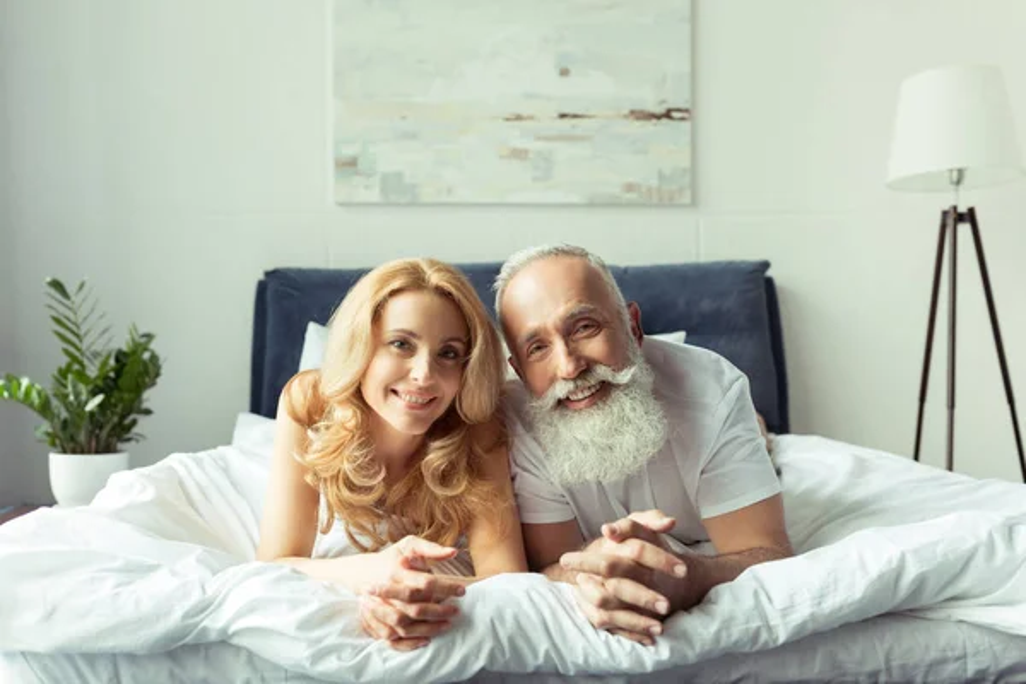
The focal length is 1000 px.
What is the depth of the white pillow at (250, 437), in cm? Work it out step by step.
Edges: (233, 428), (274, 438)
True size ~ 11.7 cm
Apparent size = sqrt((274 - 233)**2 + (438 - 428)**2) = 42 px
Depth = focal length * true size / apparent size = 1000 * 11.7 / 42 = 278.6 cm
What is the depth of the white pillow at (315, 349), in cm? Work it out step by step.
Edges: (314, 321), (304, 371)
True size ~ 15.2 cm
Apparent size = sqrt((314 - 304)**2 + (371 - 321)**2) = 51 px
Depth = focal length * true size / apparent size = 1000 * 15.2 / 51 = 298.0 cm
